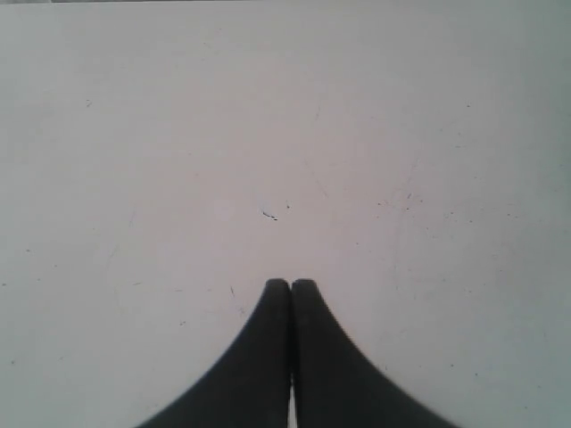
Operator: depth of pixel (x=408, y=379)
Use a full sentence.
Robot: From the viewpoint of this photo, pixel (x=408, y=379) is 23.7 centimetres away.
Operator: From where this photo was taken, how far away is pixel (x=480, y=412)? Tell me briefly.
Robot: The camera's distance to pixel (x=480, y=412) comes out to 22.4 centimetres.
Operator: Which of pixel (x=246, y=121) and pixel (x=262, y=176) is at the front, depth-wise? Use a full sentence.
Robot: Between pixel (x=262, y=176) and pixel (x=246, y=121), the nearer to the camera turns out to be pixel (x=262, y=176).
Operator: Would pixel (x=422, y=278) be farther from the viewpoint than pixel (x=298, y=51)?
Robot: No.
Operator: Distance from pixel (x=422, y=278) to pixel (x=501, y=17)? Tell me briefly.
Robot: The distance from pixel (x=501, y=17) to pixel (x=422, y=278) is 46.5 centimetres.
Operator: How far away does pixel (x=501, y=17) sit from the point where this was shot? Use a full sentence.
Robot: From where the picture was taken, pixel (x=501, y=17) is about 58.7 centimetres away.
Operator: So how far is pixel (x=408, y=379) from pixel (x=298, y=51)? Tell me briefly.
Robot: Pixel (x=408, y=379) and pixel (x=298, y=51) sit about 40.5 centimetres from each other.
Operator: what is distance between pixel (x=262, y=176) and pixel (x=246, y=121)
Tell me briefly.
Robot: Pixel (x=262, y=176) and pixel (x=246, y=121) are 8.5 centimetres apart.
